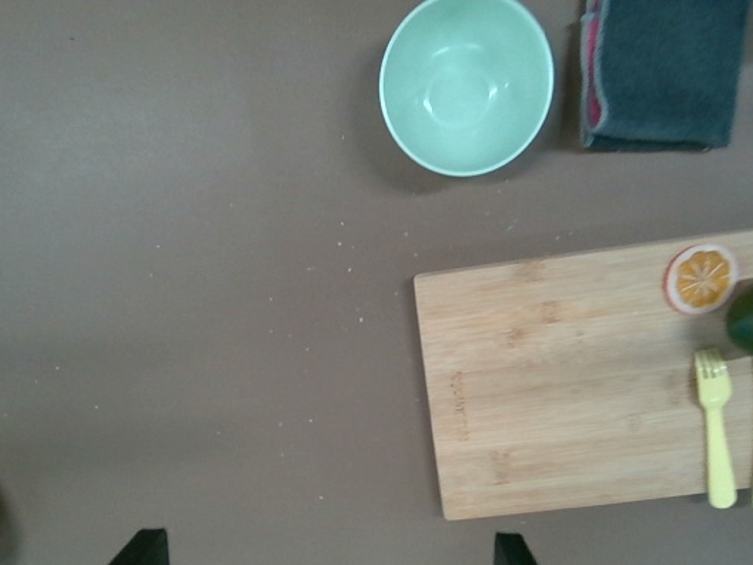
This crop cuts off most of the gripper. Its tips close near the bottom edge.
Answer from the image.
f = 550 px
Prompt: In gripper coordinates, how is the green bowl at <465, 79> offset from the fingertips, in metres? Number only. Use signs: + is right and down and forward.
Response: (0.083, -0.229, 0.277)

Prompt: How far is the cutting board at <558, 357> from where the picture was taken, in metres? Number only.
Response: 0.473

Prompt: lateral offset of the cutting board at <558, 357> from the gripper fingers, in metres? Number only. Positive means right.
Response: 0.173

